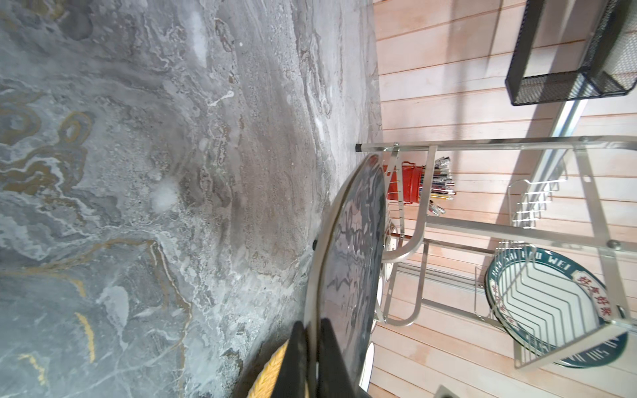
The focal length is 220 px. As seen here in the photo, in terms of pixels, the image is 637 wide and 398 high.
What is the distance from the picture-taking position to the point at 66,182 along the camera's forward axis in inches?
4.56

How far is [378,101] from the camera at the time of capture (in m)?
0.568

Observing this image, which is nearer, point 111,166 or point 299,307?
point 111,166

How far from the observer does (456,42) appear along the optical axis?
479mm

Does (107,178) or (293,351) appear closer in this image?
(293,351)

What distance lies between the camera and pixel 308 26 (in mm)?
282

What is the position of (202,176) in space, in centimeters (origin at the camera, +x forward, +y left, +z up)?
(18.1, 8.8, 2.2)

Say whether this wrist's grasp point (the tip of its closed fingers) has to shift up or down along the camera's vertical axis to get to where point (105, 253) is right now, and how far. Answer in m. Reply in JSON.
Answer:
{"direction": "up", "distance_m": 0.024}

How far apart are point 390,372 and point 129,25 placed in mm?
1015

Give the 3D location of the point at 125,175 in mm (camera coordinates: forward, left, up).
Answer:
(137, 114, 17)

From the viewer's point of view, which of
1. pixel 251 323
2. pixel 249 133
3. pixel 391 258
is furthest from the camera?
pixel 391 258

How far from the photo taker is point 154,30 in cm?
14.2

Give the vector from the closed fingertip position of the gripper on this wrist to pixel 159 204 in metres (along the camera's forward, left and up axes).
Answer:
(0.061, 0.105, 0.052)

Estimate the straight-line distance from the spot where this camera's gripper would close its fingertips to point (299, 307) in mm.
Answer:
262

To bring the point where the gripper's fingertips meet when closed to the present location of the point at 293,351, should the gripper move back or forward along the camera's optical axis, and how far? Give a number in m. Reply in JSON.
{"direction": "back", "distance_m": 0.019}

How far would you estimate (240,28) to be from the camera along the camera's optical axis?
0.643ft

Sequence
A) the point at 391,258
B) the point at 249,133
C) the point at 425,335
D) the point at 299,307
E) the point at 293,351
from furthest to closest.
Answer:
1. the point at 425,335
2. the point at 299,307
3. the point at 391,258
4. the point at 249,133
5. the point at 293,351

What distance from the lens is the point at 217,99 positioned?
18.4cm

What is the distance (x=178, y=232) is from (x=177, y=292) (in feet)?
0.144

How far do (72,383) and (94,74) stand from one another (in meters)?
0.162

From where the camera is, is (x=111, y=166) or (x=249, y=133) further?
(x=249, y=133)

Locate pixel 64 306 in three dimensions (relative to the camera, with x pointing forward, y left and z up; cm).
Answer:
(12.0, 13.3, -5.1)

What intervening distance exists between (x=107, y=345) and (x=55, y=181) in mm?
96

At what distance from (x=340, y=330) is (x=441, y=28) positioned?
59.8 cm

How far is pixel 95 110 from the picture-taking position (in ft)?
0.402

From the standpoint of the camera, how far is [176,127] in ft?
0.522

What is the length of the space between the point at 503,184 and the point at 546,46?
319 millimetres
